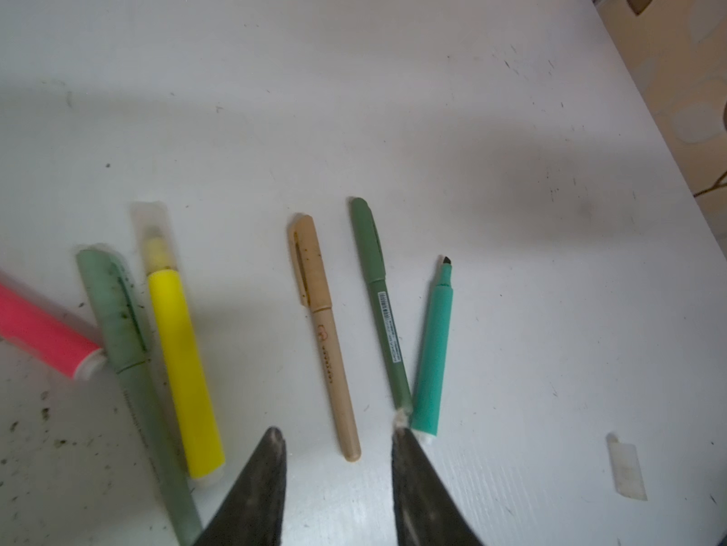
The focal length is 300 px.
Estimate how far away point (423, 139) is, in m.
0.27
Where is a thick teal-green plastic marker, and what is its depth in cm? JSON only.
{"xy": [103, 275], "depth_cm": 15.0}
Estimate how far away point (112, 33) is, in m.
0.20
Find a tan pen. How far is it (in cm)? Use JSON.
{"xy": [303, 232], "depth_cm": 19.1}
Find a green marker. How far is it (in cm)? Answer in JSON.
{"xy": [361, 213], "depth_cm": 21.2}
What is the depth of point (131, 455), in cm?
14.0
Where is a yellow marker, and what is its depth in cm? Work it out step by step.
Location: (200, 435)
Opposite edges: (148, 203), (209, 475)
Size in pixels = sqrt((209 - 148)^2 + (475 - 203)^2) = 279 px
True size ≈ 13.7 cm
Distance = focal length * true size / size in pixels = 300 * 13.7 / 279 = 14.7 cm
